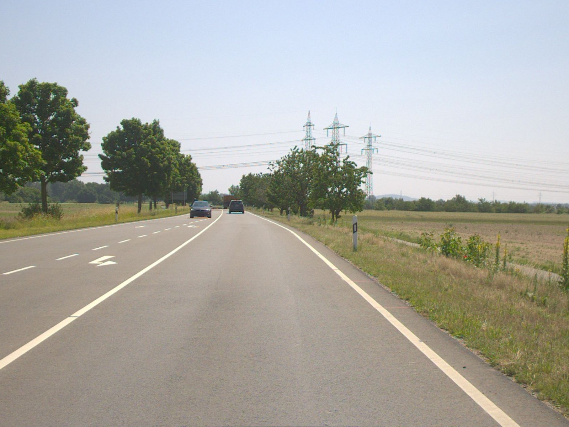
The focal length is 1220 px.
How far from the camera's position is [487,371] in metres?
10.7

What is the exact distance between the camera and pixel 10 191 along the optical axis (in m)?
56.5

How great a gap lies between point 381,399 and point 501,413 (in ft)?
3.21

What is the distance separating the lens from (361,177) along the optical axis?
79.9 m

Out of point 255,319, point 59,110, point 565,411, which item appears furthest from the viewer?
point 59,110

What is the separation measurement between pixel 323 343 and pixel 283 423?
4.49 metres

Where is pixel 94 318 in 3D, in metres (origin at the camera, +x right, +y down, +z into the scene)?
(-2.38, 1.30, 15.21)

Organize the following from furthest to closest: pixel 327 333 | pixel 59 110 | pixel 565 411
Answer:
pixel 59 110, pixel 327 333, pixel 565 411

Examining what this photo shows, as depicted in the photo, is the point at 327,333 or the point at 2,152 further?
the point at 2,152

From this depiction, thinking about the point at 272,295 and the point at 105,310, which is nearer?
the point at 105,310

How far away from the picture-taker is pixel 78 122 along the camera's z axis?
71376mm

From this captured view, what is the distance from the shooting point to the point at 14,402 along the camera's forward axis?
9.10 meters

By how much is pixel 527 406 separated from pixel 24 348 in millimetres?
5477

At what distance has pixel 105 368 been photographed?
35.7ft

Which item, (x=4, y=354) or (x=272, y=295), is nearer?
(x=4, y=354)

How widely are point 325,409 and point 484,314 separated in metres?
6.49

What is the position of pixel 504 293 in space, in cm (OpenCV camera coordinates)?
(352, 126, 1950)

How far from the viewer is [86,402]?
352 inches

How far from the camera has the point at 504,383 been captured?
10.1 meters

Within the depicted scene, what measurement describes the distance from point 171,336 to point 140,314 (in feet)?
8.55

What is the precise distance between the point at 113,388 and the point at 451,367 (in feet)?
10.4

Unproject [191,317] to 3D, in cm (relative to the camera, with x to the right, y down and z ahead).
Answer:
(-118, 130, 1534)

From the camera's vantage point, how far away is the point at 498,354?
11.4 meters
